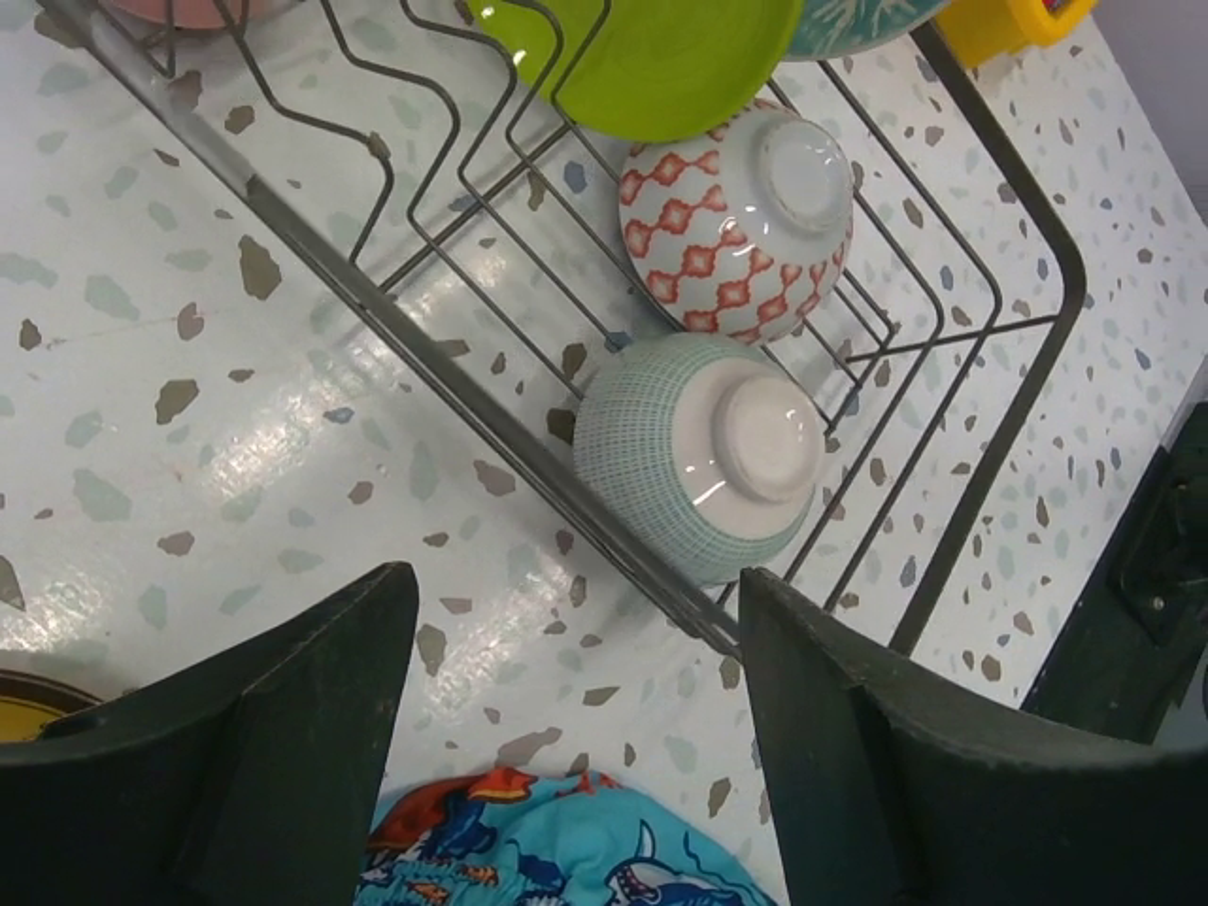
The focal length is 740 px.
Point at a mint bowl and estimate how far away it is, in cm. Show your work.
Pixel: (699, 453)
Edges: (612, 361), (797, 533)
Size in pixels = √((797 - 612)² + (533 - 361)²) = 253 px
Actual size ≈ 10.1 cm
Distance from the camera = focal length · actual size / size in pixels = 740 · 10.1 / 253 = 29.5 cm
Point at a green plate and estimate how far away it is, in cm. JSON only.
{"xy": [661, 57], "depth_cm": 28.8}
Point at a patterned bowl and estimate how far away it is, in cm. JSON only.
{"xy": [737, 218], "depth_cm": 29.6}
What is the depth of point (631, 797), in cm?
31.4
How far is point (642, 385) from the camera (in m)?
0.284
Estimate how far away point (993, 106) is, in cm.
50.1
